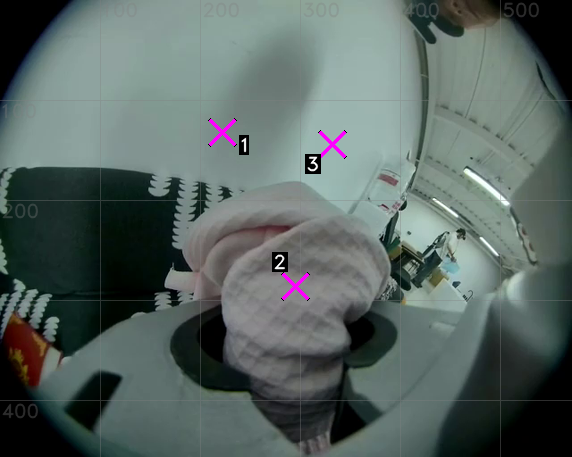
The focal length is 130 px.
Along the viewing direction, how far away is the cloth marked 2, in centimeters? About 6.4cm
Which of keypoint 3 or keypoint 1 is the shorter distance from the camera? Keypoint 1
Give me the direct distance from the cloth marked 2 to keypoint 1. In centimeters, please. About 38.2cm
